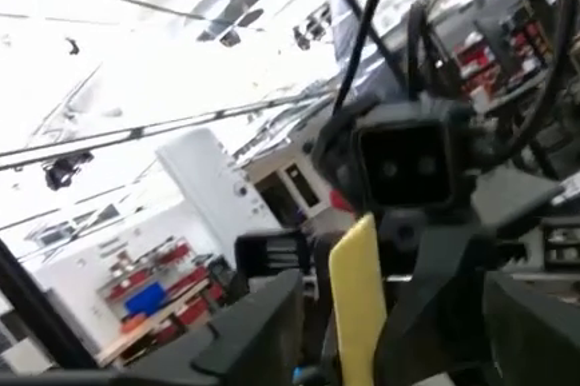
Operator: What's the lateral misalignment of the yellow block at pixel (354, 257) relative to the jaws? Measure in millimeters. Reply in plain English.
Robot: That's 10 mm to the left.
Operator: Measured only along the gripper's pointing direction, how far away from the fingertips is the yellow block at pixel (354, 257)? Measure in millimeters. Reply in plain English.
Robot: 24 mm more.
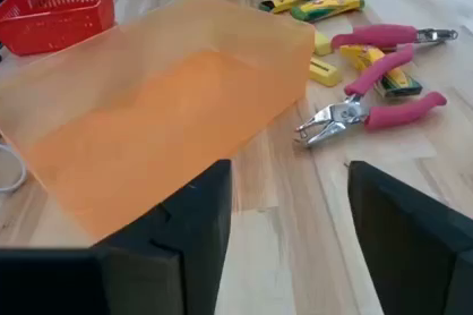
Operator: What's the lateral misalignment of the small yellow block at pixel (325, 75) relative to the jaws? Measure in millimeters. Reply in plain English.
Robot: That's 59 mm to the right.
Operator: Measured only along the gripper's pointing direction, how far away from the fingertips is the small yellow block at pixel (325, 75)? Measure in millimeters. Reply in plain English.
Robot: 268 mm more.
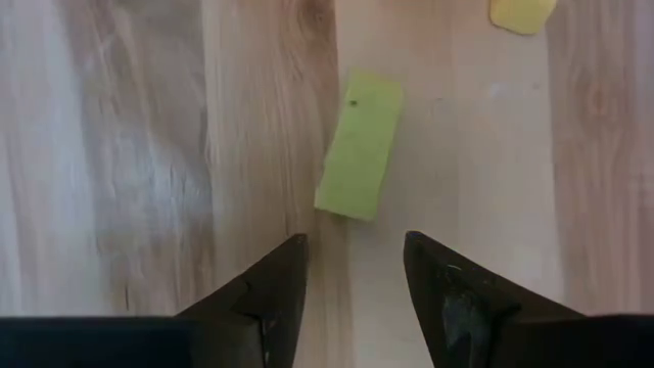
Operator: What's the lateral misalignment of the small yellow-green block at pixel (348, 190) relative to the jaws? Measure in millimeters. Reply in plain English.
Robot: That's 3 mm to the left.
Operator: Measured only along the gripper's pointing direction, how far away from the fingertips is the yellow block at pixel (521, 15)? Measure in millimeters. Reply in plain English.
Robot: 43 mm more.
